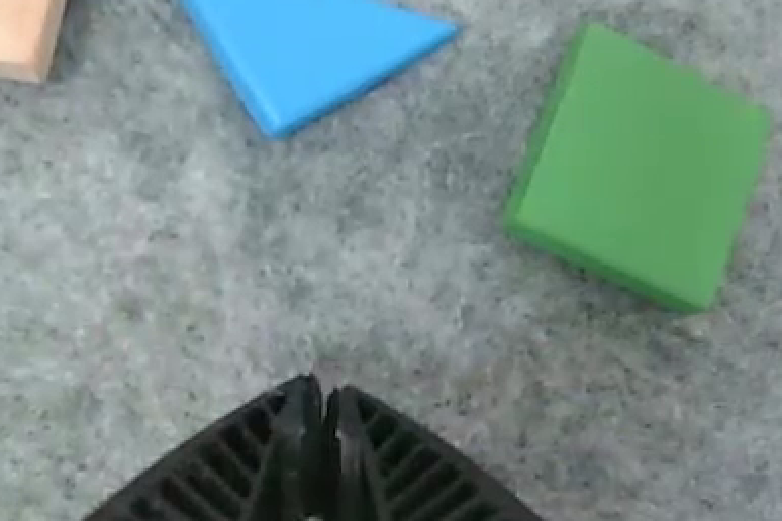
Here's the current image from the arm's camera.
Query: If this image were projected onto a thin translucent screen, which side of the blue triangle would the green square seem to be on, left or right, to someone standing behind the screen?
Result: Left
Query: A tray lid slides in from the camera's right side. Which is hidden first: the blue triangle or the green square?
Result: The green square
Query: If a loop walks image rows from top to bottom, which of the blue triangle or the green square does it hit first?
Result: The blue triangle
